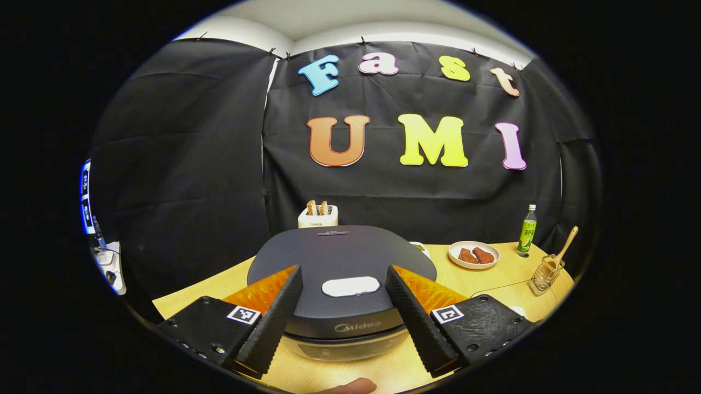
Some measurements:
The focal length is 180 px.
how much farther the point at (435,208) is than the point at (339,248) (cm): 48.6
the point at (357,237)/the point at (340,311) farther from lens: point at (357,237)
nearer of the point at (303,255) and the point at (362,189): point at (303,255)
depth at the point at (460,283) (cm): 31.7
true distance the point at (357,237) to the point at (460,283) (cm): 32.7
